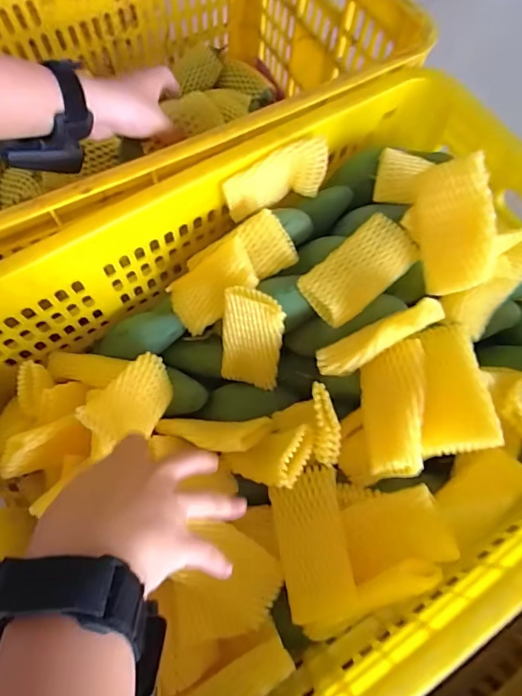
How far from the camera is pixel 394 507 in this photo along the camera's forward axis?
0.34m

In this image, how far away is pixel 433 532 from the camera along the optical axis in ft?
1.06

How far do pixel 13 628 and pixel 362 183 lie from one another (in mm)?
457

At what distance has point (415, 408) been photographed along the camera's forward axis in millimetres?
335

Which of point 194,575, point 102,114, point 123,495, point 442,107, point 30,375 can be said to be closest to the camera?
point 123,495

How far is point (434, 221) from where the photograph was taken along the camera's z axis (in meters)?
0.38

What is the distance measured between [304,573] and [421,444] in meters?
0.14

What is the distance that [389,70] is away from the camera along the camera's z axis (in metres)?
0.44

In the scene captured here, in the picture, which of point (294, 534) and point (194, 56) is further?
point (194, 56)

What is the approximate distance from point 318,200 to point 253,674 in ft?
1.40

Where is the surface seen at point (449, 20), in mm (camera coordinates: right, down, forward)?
(533, -930, 1229)

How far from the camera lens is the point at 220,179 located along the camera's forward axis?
39.7 centimetres

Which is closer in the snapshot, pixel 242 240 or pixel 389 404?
pixel 389 404

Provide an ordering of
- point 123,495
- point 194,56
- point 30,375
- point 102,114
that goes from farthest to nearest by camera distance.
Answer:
point 194,56
point 30,375
point 102,114
point 123,495

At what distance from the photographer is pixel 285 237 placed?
407 mm

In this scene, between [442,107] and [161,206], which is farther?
[442,107]

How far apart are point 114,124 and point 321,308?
0.816 ft

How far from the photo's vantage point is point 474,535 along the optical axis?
36.1 centimetres

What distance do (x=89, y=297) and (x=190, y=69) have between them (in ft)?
1.77

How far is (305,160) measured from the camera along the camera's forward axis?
1.351 feet

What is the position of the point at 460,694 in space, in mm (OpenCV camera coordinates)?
(190, 332, 418)

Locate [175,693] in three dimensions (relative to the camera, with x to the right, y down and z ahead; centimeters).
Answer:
(-6.3, 25.4, 31.7)

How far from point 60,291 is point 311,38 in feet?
1.71
